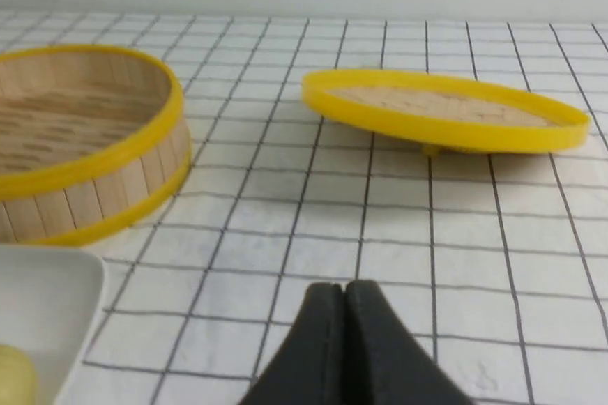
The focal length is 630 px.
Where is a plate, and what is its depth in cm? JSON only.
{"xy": [477, 107], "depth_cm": 55.9}
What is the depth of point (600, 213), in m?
0.452
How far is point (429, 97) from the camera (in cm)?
57.5
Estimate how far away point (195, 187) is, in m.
0.491
